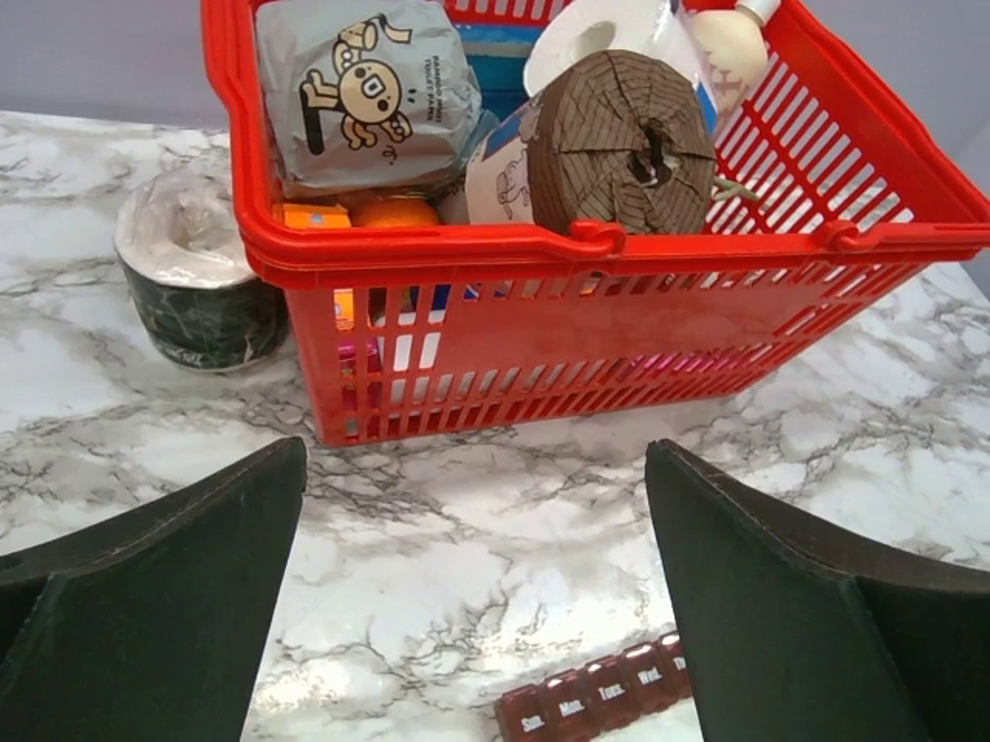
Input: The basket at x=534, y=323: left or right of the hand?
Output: Right.
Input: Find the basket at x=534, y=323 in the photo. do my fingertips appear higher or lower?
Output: Lower.
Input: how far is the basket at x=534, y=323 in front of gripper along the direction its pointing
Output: 15.8 centimetres.
